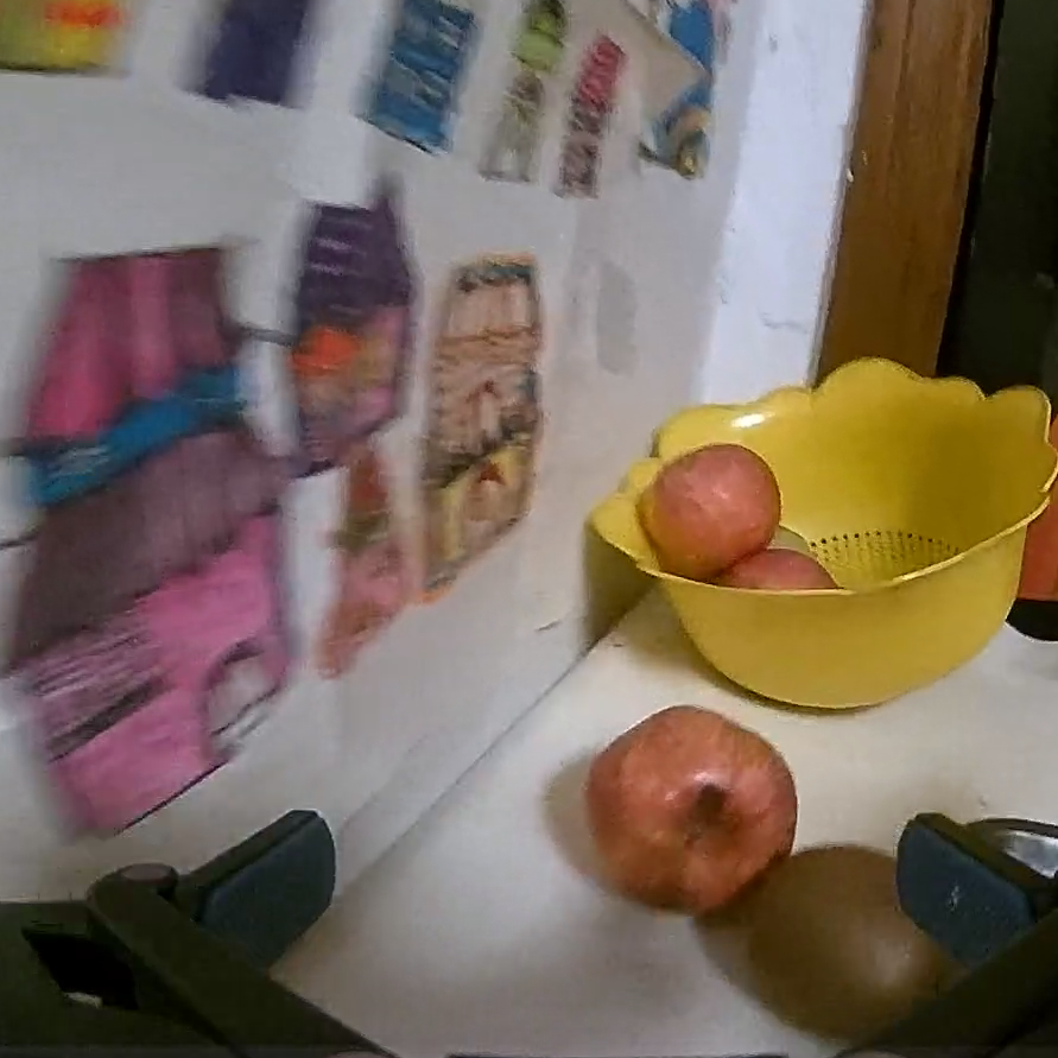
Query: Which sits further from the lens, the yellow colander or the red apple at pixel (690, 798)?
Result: the yellow colander
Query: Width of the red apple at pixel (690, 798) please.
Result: approx. 6.2 cm
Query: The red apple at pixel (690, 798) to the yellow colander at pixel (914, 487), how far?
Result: approx. 28.5 cm
